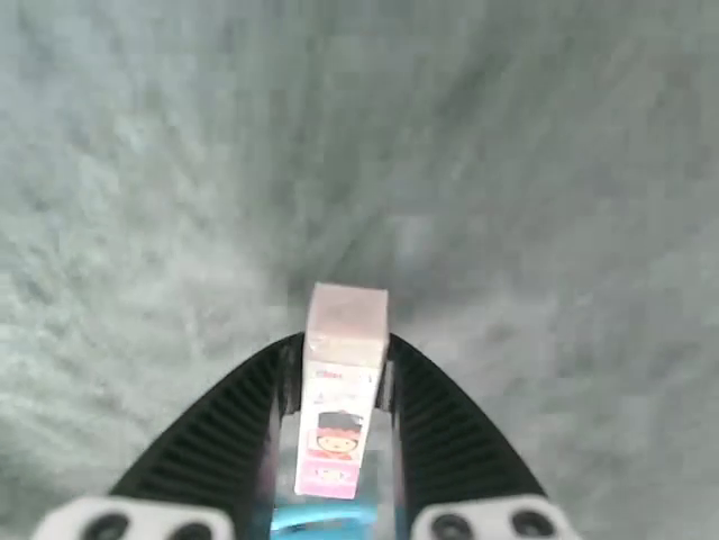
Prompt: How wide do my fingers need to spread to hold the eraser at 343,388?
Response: I'd put it at 0.017 metres.

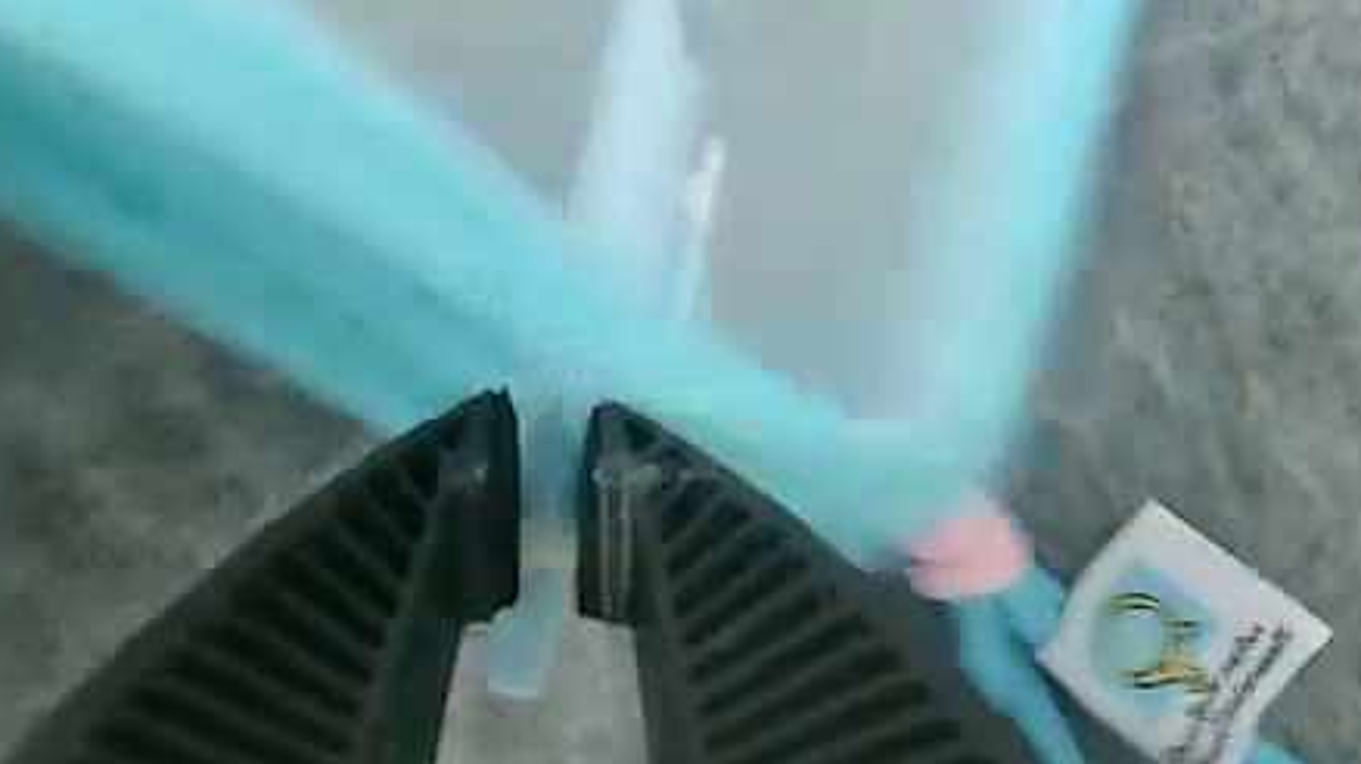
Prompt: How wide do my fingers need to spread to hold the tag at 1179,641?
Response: I'd put it at 0.033 metres.

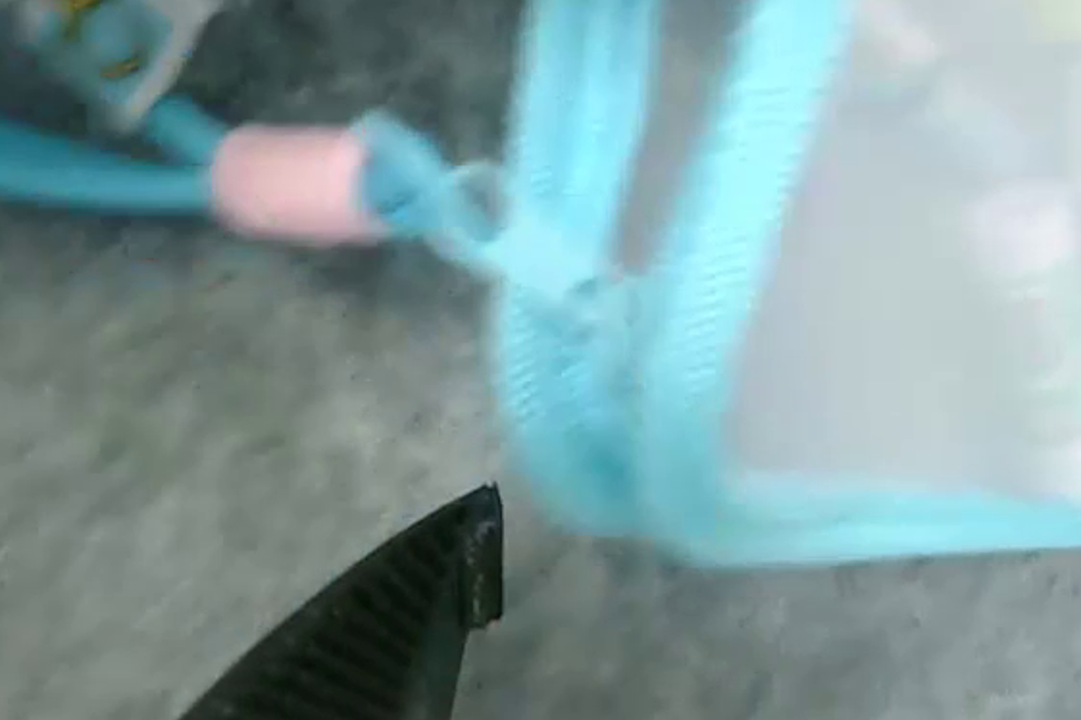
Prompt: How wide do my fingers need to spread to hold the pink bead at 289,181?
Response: I'd put it at 0.026 metres.

